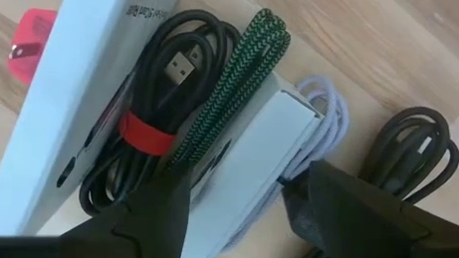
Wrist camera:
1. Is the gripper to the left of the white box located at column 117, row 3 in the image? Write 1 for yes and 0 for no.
0
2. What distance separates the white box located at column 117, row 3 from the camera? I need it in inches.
3.4
